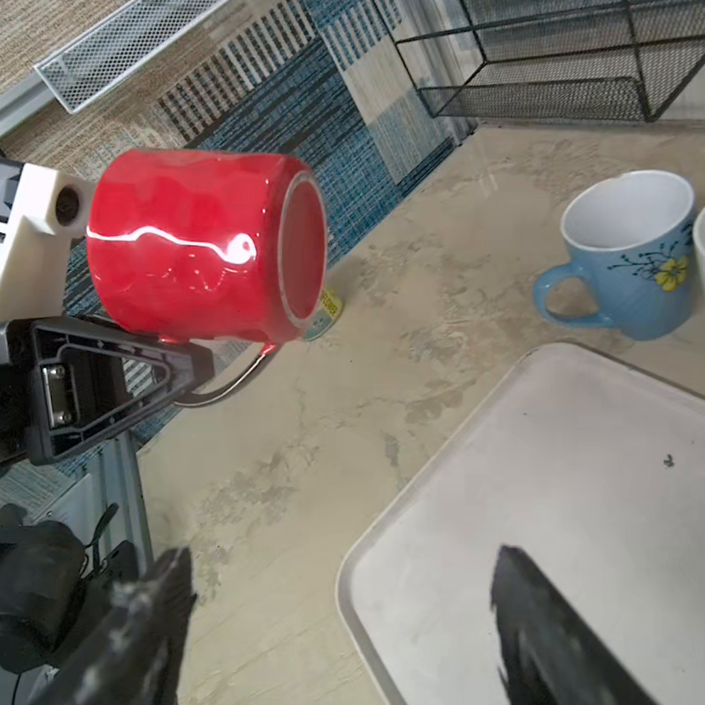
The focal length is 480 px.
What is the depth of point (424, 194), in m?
0.735
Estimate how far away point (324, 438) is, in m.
0.503
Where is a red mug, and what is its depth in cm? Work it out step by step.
Position in the image: (184, 246)
Edge pixels: (88, 244), (325, 255)
Size in pixels = √((325 − 88)² + (255 − 244)²) = 237 px
Real size ≈ 10.9 cm
Depth = focal length × real size / size in pixels = 480 × 10.9 / 237 = 22.1 cm
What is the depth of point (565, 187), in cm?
57.0
